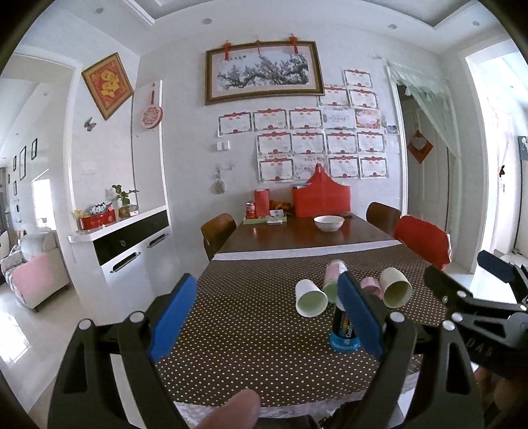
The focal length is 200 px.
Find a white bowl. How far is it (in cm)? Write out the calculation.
Location: (327, 224)
Endpoints: (315, 223), (343, 223)
Span in pixels = 343 - 315 = 28 px
Physical span: about 15.0 cm
Depth = focal length * physical span / span in pixels = 200 * 15.0 / 28 = 107.1 cm
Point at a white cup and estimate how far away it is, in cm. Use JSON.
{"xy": [310, 300], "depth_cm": 44.8}
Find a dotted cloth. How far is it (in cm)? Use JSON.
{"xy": [244, 335], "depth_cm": 39.1}
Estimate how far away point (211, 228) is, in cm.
114.1
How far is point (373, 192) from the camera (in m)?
1.548
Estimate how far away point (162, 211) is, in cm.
157.2
